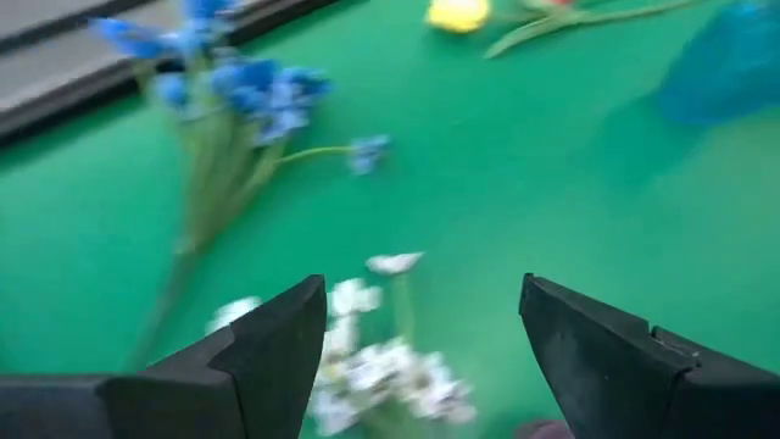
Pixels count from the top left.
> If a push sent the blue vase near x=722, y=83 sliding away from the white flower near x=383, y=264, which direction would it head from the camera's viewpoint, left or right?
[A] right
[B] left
[A] right
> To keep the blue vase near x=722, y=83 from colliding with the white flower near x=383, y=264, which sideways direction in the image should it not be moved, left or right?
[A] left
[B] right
[A] left
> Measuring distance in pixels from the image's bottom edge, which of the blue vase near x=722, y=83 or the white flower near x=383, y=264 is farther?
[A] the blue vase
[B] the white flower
[A] the blue vase
